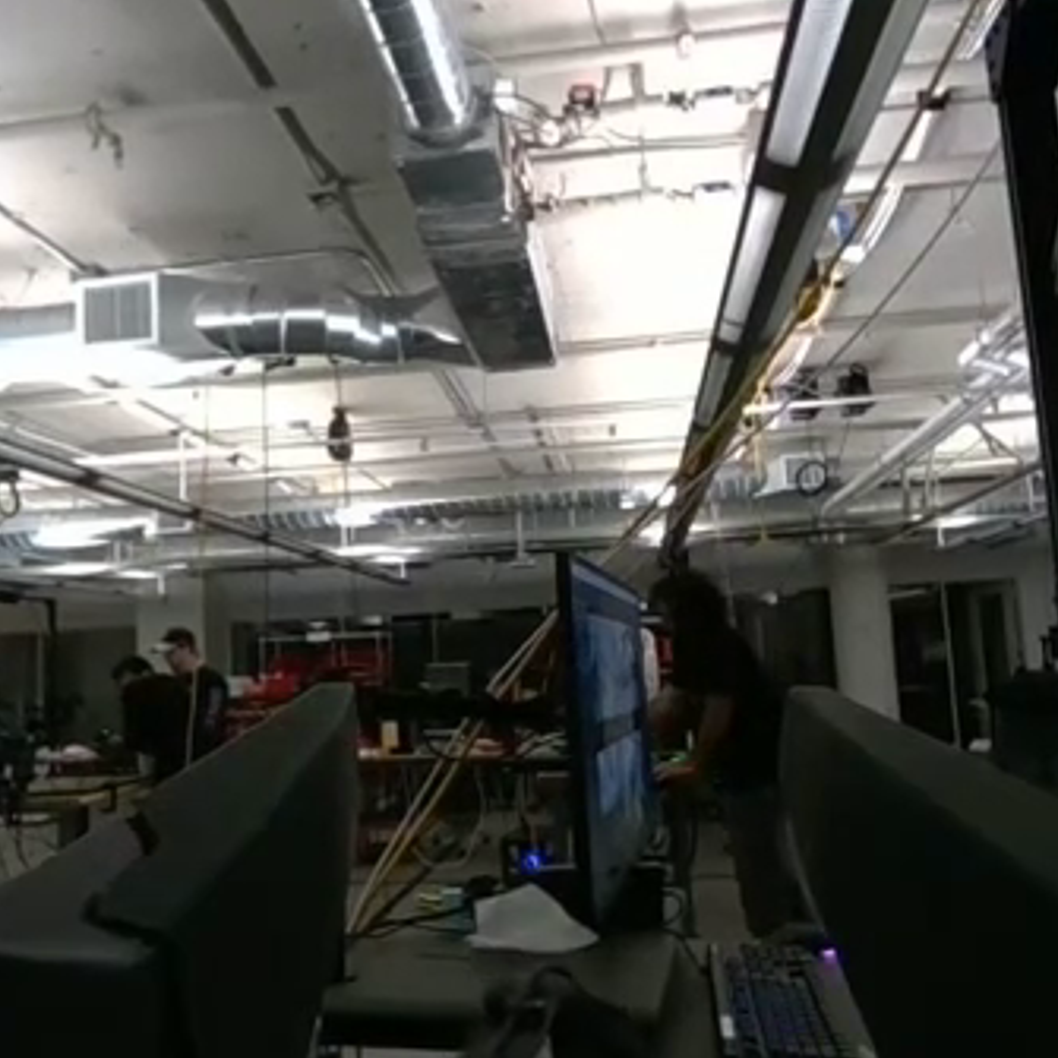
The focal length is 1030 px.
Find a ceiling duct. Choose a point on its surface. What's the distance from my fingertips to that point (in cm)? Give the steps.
Where the fingertips would meet: pixel (575, 728), depth: about 11.0 cm
Ceiling duct: pixel (459, 175), depth: about 275.2 cm
Forward = object depth - fingertip depth = 275.2 - 11.0 = 264.2 cm
Right of the fingertips: about -6.6 cm
Down from the fingertips: about -102.6 cm
Distance = sqrt(forward^2 + right^2 + down^2) = sqrt(264.2^2 + (-6.6)^2 + (-102.6)^2) = 283.5 cm
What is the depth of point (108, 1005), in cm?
5.2
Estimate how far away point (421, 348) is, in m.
3.764
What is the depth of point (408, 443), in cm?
555.2
